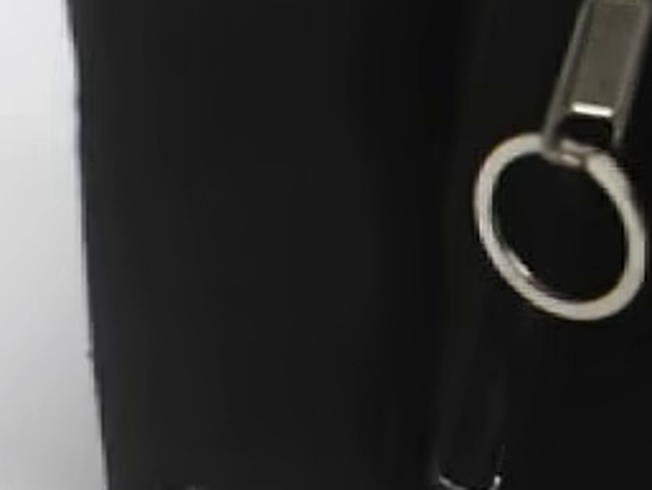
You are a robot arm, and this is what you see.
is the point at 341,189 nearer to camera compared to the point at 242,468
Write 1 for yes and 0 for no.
1
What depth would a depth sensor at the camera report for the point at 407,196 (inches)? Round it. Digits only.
6
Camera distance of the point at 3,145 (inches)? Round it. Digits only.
12
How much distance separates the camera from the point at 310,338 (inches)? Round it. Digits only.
6
